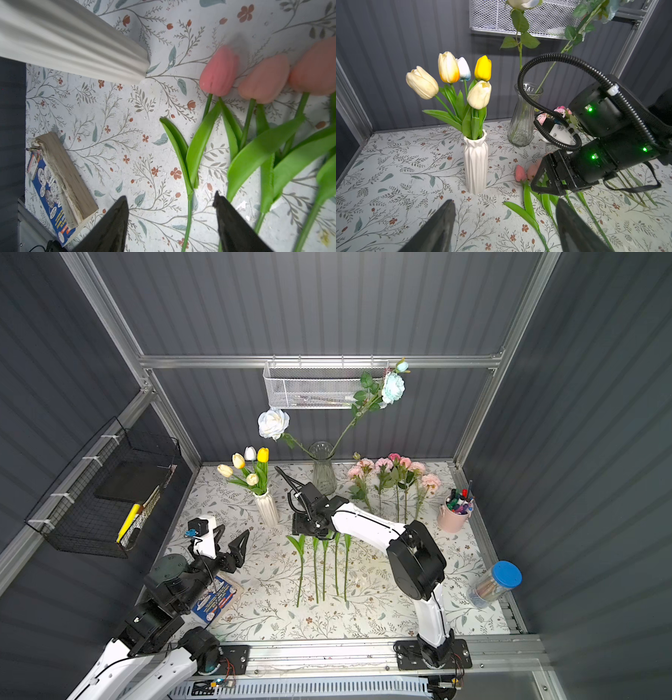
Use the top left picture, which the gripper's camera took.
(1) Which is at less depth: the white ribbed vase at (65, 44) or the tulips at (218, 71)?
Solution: the white ribbed vase
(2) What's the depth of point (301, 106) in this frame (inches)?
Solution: approx. 4.8 inches
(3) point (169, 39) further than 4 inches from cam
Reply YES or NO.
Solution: YES
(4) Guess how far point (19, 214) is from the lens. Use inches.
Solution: approx. 18.8 inches
